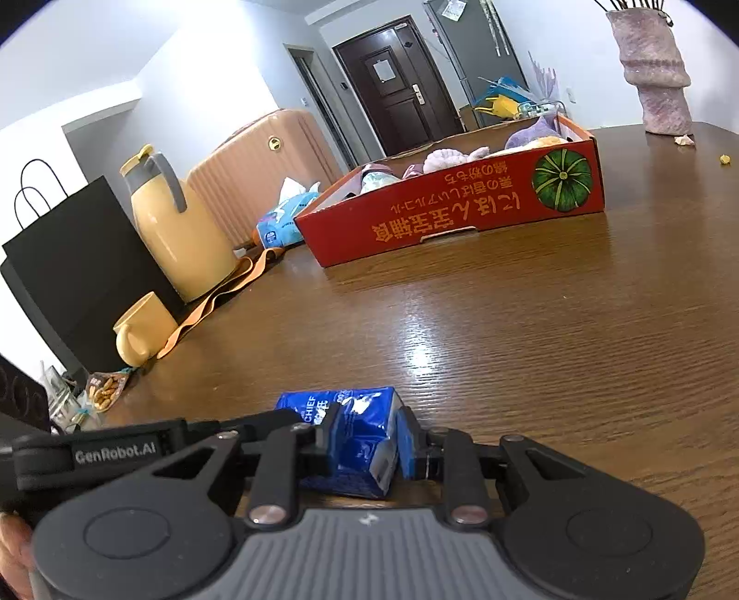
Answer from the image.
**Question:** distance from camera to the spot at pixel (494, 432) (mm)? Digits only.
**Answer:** 149

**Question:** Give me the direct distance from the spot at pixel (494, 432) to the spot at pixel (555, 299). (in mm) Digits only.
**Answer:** 103

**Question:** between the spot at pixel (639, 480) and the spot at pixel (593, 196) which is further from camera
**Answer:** spot at pixel (593, 196)

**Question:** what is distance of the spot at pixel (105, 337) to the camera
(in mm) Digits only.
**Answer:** 453

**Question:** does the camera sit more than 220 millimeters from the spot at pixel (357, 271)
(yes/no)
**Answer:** yes

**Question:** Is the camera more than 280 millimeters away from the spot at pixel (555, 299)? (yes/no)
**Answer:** no

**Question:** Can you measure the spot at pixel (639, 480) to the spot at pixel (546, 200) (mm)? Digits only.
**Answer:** 251

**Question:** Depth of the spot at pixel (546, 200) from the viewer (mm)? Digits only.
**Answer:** 265

